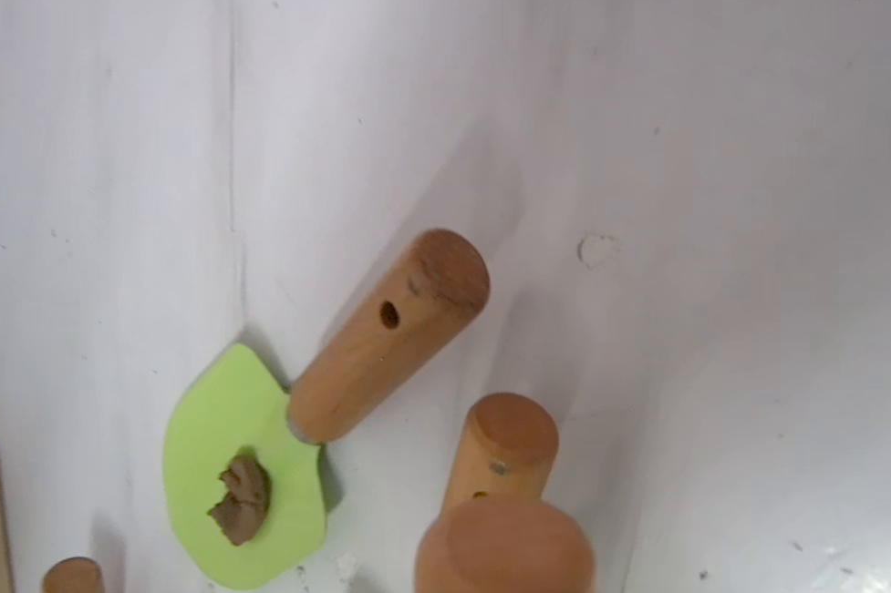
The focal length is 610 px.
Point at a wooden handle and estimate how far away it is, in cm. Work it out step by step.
Pixel: (429, 297)
Edges: (354, 310), (415, 371)
Apparent size = sqrt((415 - 354)^2 + (371 - 310)^2) = 86 px
Real size ≈ 2.1 cm
Depth = focal length * real size / apparent size = 610 * 2.1 / 86 = 14.9 cm
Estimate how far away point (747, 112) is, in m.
0.132
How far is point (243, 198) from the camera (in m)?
0.208
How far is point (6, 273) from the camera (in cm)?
29.3
